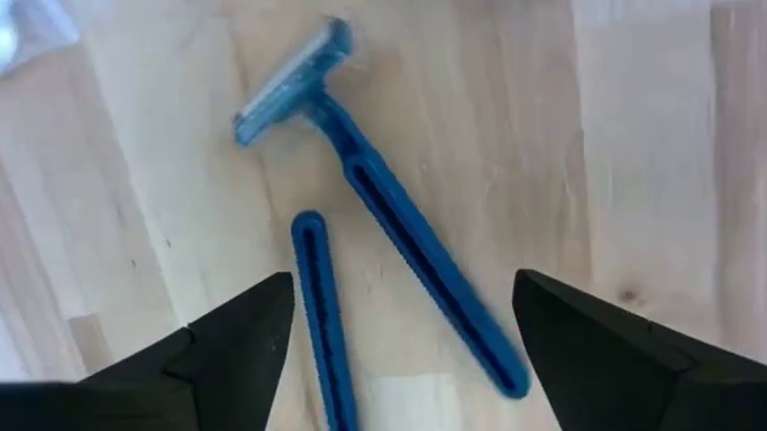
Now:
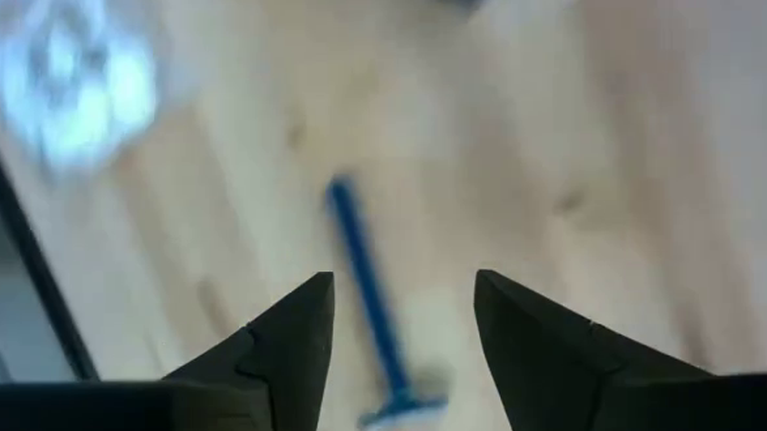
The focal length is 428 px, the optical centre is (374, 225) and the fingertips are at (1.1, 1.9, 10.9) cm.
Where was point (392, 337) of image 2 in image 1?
[354, 427]
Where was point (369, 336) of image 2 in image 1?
[323, 421]
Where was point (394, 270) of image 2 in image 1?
[371, 345]
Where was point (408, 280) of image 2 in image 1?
[386, 363]
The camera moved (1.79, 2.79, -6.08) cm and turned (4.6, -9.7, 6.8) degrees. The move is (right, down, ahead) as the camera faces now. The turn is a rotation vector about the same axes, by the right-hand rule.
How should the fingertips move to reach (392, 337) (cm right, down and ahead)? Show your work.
In image 1: (354, 427)
Lens distortion: small
With the camera's turn undone = (354, 427) rotated by (-4.6, 9.7, -6.8) degrees = (455, 470)
Parallax in y = 470 - 337 = 133 px
Pixels from centre = 470 - 225 = 245 px
Depth = (focal length × move down - pixels from centre × move ahead) / parallax = (428 × 2.79 - 245 × (-6.08)) / 133 = (1194.12 - (-1489.6)) / 133 = 2683.72 / 133 = 20.2 cm
Right of the camera = (x - centre x) × depth / focal length = (392 - 374) × 20.2 / 428 = 0.8 cm
Down from the camera = (y - centre y) × depth / focal length = (337 - 225) × 20.2 / 428 = 5.3 cm
From the fingertips = (right, down, depth) - fingertips = (0.8, 5.3, 20.2) - (1.1, 1.9, 10.9) = (-0.3, 3.4, 9.3) cm
Between the fingers? no
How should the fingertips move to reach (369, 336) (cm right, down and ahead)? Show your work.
In image 1: (323, 421)
Lens distortion: small
With the camera's turn undone = (323, 421) rotated by (-4.6, 9.7, -6.8) degrees = (422, 465)
Parallax in y = 465 - 336 = 129 px
Pixels from centre = 465 - 225 = 240 px
Depth = (focal length × move down - pixels from centre × move ahead) / parallax = (428 × 2.79 - 240 × (-6.08)) / 129 = (1194.12 - (-1459.2)) / 129 = 2653.32 / 129 = 20.6 cm
Right of the camera = (x - centre x) × depth / focal length = (369 - 374) × 20.6 / 428 = -0.2 cm
Down from the camera = (y - centre y) × depth / focal length = (336 - 225) × 20.6 / 428 = 5.3 cm
From the fingertips = (right, down, depth) - fingertips = (-0.2, 5.3, 20.6) - (1.1, 1.9, 10.9) = (-1.3, 3.4, 9.7) cm
Between the fingers? no
